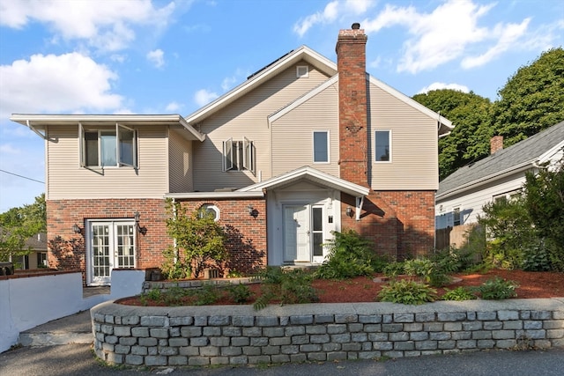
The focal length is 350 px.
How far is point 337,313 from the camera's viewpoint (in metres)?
4.96

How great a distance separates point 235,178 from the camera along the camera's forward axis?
523 inches

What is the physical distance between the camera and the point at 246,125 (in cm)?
1353

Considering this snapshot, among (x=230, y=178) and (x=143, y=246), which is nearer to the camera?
(x=143, y=246)

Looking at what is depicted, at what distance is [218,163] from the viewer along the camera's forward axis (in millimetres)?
13352

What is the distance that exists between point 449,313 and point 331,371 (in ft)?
6.16

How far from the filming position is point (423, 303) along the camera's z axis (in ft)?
17.3

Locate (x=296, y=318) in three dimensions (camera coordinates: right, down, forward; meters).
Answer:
(0.20, 1.82, 4.94)

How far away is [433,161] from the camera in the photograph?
12.4 metres

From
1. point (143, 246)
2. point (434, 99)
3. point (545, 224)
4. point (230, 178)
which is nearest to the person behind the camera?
point (545, 224)

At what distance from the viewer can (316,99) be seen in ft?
40.9

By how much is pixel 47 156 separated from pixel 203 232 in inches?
220

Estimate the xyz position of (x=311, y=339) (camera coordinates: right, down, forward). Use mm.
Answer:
(412, 2115, 4930)

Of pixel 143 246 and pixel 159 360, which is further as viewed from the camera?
pixel 143 246

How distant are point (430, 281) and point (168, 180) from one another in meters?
8.01

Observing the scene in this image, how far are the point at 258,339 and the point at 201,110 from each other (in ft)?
32.3

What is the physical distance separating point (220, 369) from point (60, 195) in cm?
877

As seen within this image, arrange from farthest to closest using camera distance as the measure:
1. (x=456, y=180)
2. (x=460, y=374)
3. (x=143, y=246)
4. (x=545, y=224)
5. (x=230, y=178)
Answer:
(x=456, y=180) → (x=230, y=178) → (x=143, y=246) → (x=545, y=224) → (x=460, y=374)

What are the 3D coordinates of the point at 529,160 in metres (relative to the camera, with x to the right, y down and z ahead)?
(7.60, -0.84, 10.87)

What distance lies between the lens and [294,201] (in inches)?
452

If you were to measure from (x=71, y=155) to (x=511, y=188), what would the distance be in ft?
47.3

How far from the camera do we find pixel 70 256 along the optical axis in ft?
35.3

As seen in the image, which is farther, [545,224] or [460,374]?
[545,224]
